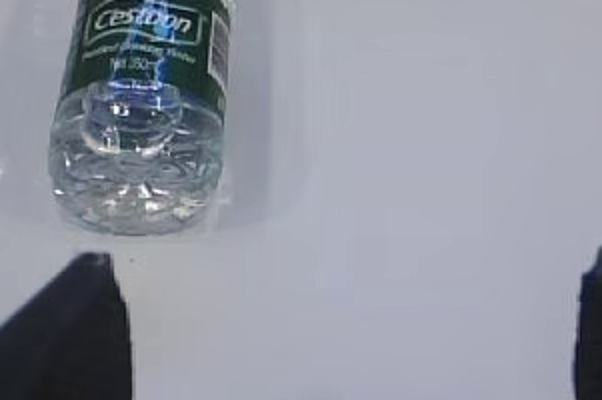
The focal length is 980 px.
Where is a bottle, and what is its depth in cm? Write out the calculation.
Pixel: (145, 77)
Edge pixels: (71, 46), (228, 57)
Span in pixels = √((228 - 71)² + (57 - 46)²) = 157 px
True span ≈ 5.7 cm
Depth = focal length × true span / span in pixels = 980 × 5.7 / 157 = 35.6 cm
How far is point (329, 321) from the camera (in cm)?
35.0
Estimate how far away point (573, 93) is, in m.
0.424
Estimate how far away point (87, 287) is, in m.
0.105
